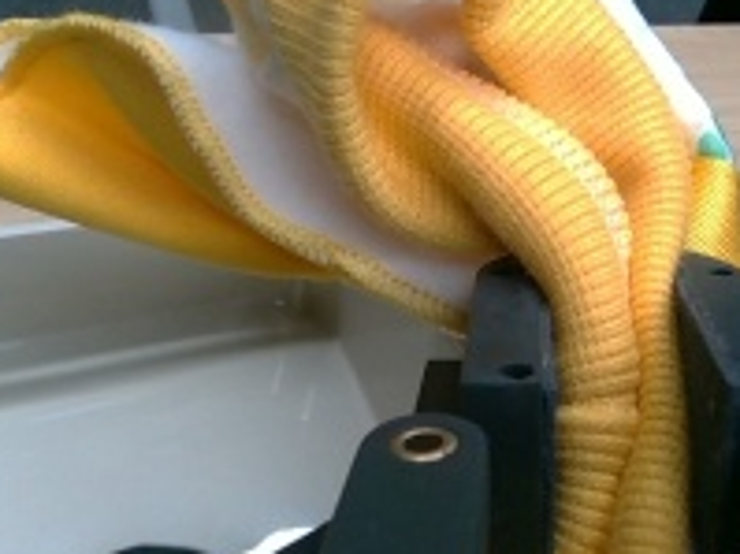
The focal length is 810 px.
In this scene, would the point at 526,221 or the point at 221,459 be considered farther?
the point at 221,459

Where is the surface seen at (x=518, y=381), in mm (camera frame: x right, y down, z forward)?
(14, 10, 75)

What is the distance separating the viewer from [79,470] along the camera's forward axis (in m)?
0.27

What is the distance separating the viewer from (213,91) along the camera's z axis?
0.338ft

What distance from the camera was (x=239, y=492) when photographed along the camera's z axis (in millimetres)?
275

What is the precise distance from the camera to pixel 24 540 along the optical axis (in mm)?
258

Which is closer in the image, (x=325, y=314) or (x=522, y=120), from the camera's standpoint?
(x=522, y=120)

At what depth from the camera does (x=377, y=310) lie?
291 mm

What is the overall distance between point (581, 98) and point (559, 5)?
12mm

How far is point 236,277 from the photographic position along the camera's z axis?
0.31m

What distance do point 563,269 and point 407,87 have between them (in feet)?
0.09

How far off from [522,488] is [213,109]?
0.06 meters

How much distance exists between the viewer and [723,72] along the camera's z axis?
52.7cm

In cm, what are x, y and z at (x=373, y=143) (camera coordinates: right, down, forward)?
(0.1, -1.6, 9.8)

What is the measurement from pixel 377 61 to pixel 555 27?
2.2 cm

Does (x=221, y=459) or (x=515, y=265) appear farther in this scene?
(x=221, y=459)

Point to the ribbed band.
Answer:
[611,310]

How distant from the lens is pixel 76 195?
0.12 meters
